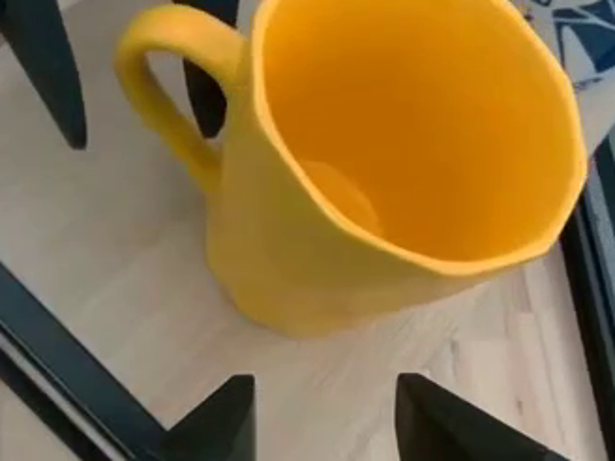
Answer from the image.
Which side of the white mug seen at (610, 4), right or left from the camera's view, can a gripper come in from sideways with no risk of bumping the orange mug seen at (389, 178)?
right
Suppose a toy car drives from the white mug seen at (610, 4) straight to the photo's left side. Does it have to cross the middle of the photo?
yes
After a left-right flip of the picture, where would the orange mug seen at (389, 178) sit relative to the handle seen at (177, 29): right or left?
left
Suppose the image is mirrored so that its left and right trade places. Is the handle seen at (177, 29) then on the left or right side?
right
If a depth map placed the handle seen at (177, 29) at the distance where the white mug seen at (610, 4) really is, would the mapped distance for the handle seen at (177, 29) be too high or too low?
too high
